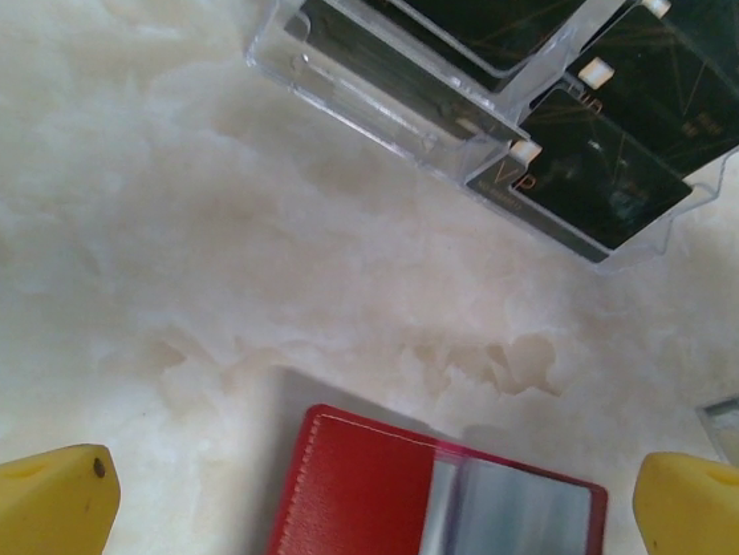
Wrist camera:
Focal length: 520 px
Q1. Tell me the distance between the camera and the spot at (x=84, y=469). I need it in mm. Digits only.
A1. 85

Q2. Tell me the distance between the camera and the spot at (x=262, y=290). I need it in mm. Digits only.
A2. 179

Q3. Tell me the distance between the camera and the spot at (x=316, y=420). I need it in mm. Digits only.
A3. 176

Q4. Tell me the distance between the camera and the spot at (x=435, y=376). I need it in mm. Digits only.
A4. 206

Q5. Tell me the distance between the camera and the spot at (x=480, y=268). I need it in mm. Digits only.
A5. 226

